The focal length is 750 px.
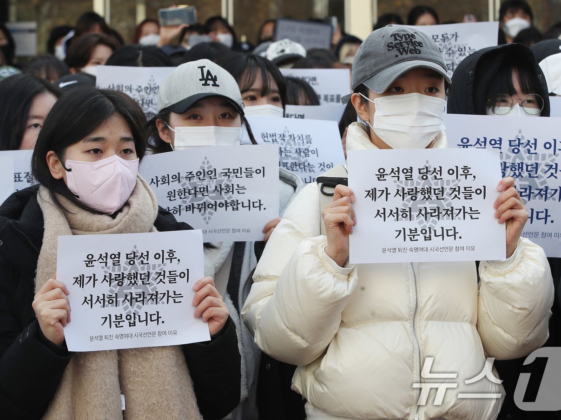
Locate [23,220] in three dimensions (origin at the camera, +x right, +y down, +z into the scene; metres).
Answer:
(-0.98, 0.04, 2.89)

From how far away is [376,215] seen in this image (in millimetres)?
2891

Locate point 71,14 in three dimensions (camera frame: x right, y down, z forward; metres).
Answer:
(-3.93, -3.69, 14.14)

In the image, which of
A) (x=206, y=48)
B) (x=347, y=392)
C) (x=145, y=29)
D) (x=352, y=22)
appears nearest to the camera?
(x=347, y=392)

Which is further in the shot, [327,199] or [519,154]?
[519,154]

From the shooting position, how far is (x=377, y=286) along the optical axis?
9.54ft

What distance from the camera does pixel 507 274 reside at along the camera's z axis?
9.43 feet

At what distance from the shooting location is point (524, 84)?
419 cm

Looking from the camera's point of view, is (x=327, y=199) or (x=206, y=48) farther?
(x=206, y=48)

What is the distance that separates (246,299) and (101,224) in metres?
0.96

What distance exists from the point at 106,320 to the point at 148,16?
39.2 ft

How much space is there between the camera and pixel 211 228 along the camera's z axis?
3744 millimetres

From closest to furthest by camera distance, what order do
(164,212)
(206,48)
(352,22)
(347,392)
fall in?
(347,392) → (164,212) → (206,48) → (352,22)

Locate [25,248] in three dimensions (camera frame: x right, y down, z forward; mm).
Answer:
(-964, 144, 2845)

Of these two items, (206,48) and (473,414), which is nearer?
(473,414)

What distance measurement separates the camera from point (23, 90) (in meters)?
4.67

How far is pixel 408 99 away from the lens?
3145 mm

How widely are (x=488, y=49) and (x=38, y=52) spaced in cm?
1169

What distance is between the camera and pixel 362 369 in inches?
110

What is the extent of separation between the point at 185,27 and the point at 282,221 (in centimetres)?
683

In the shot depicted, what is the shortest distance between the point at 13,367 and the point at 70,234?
21.8 inches

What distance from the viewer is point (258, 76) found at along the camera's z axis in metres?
5.10

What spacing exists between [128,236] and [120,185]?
0.25 m
